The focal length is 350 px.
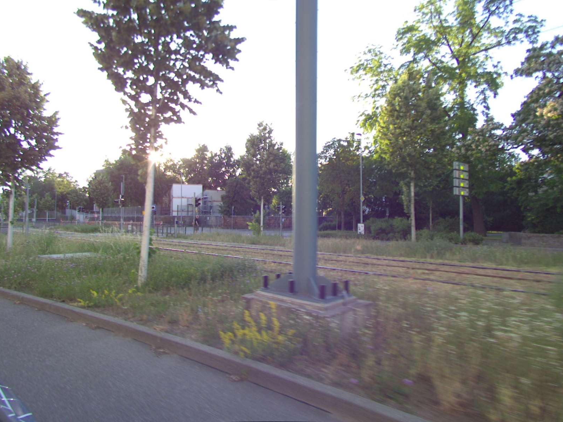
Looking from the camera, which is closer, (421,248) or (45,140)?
(421,248)

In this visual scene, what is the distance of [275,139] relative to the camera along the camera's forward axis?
21.9m

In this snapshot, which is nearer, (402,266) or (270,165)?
(402,266)

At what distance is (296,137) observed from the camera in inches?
180

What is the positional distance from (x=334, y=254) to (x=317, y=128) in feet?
29.3

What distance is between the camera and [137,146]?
660 centimetres

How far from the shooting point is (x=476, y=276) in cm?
780

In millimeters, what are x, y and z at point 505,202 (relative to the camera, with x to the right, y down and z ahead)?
(32660, -1279, 51738)

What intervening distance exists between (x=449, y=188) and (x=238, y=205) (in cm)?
3882

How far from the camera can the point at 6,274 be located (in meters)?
7.14

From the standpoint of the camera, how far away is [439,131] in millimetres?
14433

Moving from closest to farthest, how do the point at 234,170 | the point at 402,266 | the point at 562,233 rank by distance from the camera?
the point at 402,266 < the point at 562,233 < the point at 234,170

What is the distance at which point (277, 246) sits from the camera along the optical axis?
17.1 m

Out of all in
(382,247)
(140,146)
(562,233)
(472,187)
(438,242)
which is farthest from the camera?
(472,187)

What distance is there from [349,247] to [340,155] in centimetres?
2152

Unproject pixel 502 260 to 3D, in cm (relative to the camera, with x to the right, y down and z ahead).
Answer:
(664, 143, 1068)

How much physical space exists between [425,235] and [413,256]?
2.62 meters

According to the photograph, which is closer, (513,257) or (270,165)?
(513,257)

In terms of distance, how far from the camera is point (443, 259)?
11319mm

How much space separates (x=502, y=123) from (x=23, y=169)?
26095 millimetres

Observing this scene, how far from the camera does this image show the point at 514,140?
21.4 m

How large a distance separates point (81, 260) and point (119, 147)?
2.75m

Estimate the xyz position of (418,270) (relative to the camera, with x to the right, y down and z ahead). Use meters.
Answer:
(3.44, 1.46, 8.89)
